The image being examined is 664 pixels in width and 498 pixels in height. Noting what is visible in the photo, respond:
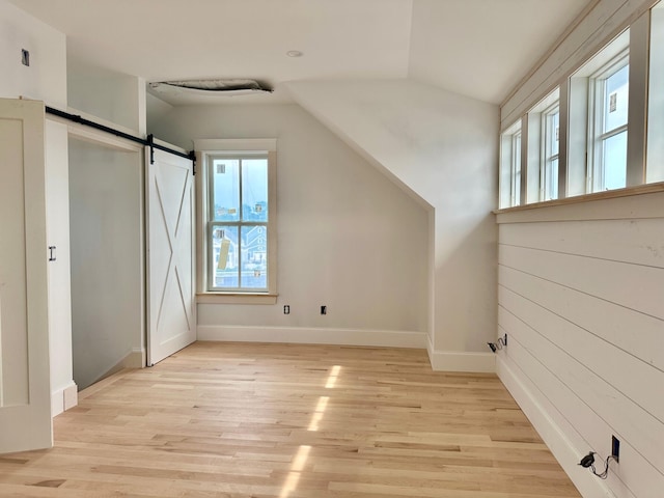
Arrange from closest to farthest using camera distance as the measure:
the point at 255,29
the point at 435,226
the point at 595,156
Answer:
the point at 595,156 → the point at 255,29 → the point at 435,226

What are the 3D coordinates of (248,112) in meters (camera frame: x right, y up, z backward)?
(-1.01, 1.65, -5.11)

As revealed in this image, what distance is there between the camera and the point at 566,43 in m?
2.50

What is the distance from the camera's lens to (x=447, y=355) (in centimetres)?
410

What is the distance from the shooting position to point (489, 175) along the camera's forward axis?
4035mm

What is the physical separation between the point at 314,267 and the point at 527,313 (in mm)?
2592

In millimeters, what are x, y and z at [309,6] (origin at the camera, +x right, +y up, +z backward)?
(-146, 1589, -2777)

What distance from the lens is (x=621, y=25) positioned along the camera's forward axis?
6.08ft

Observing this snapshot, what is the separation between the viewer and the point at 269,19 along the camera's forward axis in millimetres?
2961

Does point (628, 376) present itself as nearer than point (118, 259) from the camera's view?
Yes

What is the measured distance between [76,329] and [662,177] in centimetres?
492

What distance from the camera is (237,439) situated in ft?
8.99

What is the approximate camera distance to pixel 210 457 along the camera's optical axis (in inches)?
99.4

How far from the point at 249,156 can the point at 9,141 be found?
291 cm

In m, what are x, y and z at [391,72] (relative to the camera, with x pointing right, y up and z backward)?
(0.55, 1.64, -3.92)

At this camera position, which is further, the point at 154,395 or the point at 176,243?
the point at 176,243

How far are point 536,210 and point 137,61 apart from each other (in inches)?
138

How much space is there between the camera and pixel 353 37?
324 cm

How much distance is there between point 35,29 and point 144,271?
6.98 feet

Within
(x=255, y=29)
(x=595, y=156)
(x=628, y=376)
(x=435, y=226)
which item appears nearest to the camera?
(x=628, y=376)

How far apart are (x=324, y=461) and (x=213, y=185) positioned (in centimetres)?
375

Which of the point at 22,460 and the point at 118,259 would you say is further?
the point at 118,259

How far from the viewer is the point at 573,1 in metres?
2.20
